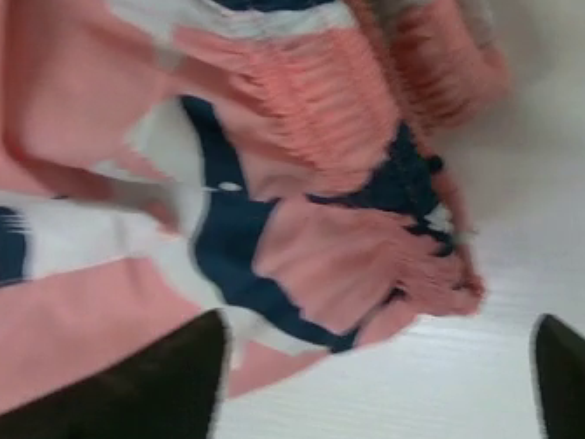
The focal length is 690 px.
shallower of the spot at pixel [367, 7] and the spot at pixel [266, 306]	the spot at pixel [367, 7]
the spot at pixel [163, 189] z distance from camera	203 millimetres
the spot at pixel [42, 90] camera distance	176 millimetres
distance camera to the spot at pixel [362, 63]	158 millimetres
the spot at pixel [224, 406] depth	266 millimetres
